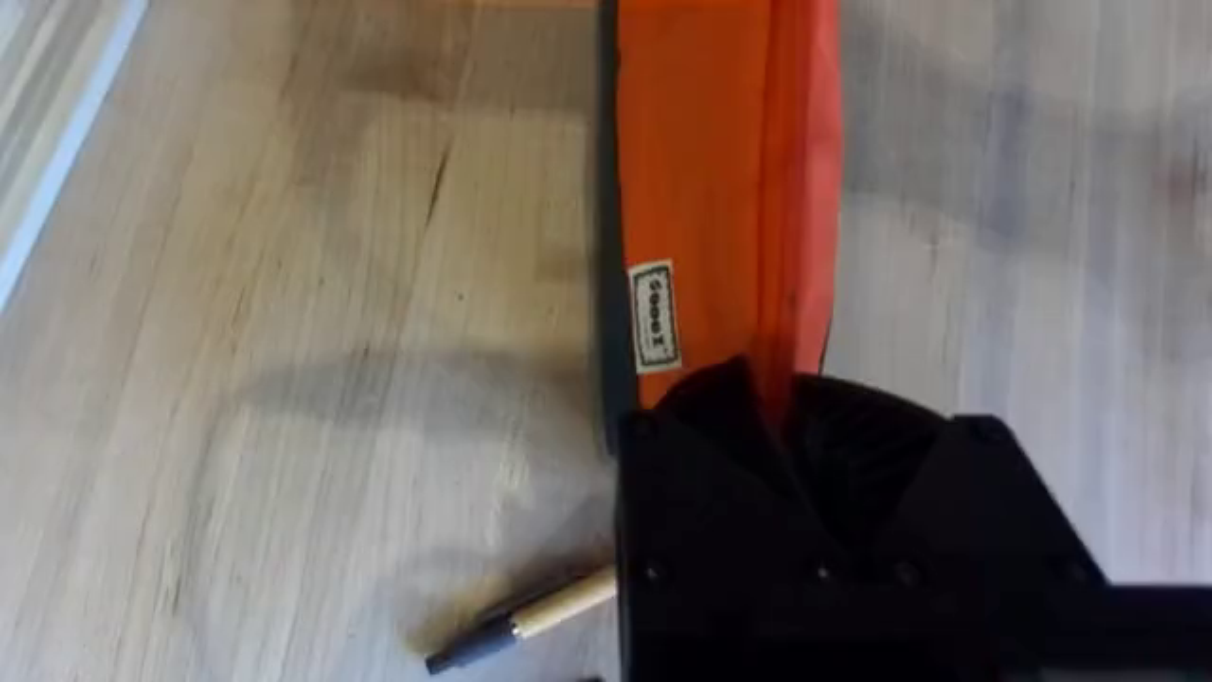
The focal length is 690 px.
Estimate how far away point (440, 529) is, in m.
0.254
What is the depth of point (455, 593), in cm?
25.1
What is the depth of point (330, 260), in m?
0.266
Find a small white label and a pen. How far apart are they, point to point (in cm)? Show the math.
Small white label: pixel (652, 315), depth ≈ 23.0 cm
Pen: pixel (521, 622), depth ≈ 24.4 cm
Offset in the image plane ≈ 11.7 cm
Depth offset = 24.4 − 23.0 = 1.4 cm
Distance = √(offset in the image plane² + depth offset²) = √(11.7² + 1.4²) = 11.8 cm
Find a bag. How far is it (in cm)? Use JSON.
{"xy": [711, 171], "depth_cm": 21.4}
